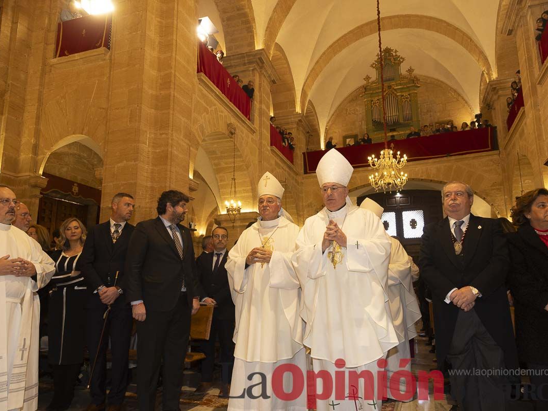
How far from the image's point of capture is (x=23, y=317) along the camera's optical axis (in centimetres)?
297

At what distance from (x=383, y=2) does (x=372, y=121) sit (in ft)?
14.8

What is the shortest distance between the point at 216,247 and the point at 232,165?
586 cm

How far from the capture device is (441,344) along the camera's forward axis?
2712 millimetres

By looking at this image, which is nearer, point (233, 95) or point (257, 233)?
point (257, 233)

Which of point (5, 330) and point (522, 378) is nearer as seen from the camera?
point (5, 330)

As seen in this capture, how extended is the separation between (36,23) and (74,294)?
22.0ft

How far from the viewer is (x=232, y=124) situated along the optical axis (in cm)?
971

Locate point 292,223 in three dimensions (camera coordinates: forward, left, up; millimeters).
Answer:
(3538, -159, -158)

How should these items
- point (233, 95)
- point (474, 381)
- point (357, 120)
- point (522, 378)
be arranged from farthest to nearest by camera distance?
point (357, 120) → point (233, 95) → point (522, 378) → point (474, 381)

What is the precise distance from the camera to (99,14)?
7646mm

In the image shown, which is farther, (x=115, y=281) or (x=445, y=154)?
(x=445, y=154)

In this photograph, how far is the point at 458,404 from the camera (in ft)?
9.02

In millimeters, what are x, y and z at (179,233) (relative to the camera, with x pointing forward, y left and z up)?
(3492, 808, -239)

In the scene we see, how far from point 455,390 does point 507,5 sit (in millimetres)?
11449

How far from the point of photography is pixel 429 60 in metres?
16.8

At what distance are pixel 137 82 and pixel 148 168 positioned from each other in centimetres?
146

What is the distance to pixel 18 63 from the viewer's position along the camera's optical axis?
760 cm

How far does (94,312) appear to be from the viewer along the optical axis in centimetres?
351

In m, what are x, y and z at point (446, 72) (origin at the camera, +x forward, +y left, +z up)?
(16.89, -7.08, 5.47)

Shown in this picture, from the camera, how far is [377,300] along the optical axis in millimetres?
2710

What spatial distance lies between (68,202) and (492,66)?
12764 millimetres

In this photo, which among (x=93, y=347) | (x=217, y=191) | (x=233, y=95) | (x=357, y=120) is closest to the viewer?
(x=93, y=347)
